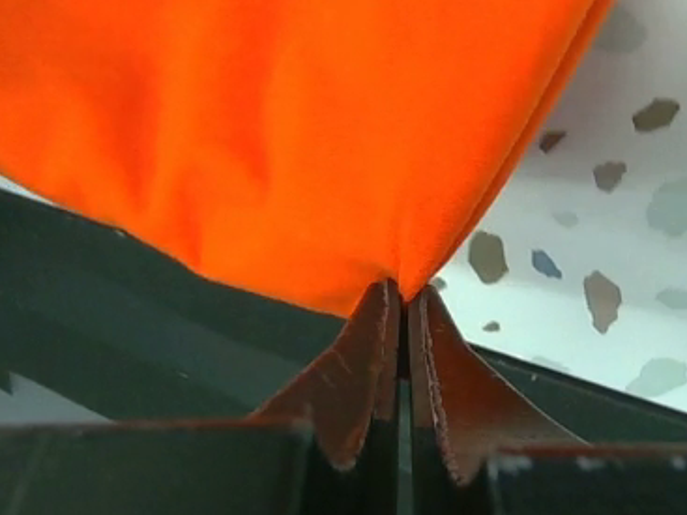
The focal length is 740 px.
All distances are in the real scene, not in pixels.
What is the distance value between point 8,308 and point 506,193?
305 millimetres

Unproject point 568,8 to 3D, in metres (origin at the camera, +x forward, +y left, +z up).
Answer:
(0.187, -0.060, 0.066)

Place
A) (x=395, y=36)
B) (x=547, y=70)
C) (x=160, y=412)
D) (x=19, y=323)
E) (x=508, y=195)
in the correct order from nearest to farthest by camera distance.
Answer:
1. (x=547, y=70)
2. (x=395, y=36)
3. (x=508, y=195)
4. (x=160, y=412)
5. (x=19, y=323)

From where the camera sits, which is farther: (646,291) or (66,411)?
(66,411)

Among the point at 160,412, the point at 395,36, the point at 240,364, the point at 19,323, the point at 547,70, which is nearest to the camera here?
the point at 547,70

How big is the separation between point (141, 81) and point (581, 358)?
17.4cm

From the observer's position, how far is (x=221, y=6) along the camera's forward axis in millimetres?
243

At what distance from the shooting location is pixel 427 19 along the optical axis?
0.21 meters

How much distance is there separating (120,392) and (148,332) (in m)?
0.05

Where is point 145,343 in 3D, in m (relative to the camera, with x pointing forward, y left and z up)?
(0.365, 0.094, -0.041)

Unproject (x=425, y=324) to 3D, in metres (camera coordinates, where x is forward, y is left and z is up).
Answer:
(0.119, -0.013, -0.011)

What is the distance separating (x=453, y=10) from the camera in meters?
0.21

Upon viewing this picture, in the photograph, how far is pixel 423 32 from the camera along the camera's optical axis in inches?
8.34

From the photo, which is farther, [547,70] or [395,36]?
[395,36]

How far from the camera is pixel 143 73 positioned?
0.25 metres

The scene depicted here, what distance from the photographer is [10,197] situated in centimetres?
39.0

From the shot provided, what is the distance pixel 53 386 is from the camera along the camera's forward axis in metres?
0.42

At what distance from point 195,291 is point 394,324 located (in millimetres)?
225

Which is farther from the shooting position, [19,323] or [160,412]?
[19,323]

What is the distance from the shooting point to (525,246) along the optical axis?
240 millimetres

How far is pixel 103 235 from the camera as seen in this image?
0.36 meters

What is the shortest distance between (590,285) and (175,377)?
8.24 inches

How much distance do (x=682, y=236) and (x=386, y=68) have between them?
0.332 ft
